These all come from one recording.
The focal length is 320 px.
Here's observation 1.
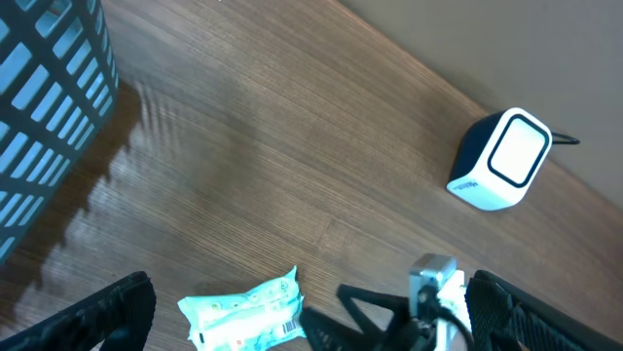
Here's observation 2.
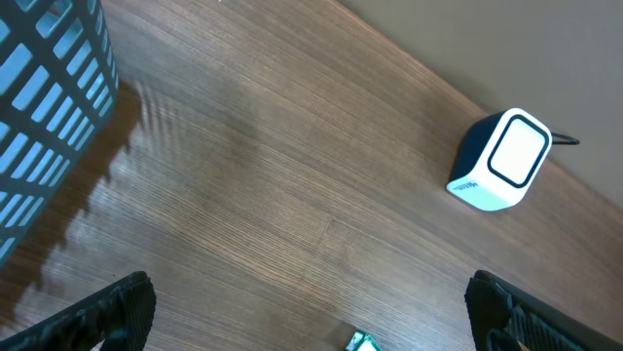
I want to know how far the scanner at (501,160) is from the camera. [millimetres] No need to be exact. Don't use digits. four hundred six millimetres
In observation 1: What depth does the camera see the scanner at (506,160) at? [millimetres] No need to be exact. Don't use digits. four hundred seven millimetres
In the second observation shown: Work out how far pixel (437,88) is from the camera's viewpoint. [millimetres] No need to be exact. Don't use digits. four hundred eighty-four millimetres
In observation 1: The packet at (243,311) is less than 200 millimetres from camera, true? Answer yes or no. no
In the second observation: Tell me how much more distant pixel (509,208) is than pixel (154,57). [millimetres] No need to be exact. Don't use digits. one hundred twenty-nine millimetres
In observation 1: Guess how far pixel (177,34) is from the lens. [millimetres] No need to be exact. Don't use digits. three hundred seventy-three millimetres
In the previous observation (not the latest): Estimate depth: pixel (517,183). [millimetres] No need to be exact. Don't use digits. four hundred twelve millimetres
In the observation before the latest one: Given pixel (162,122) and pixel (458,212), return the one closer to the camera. pixel (162,122)
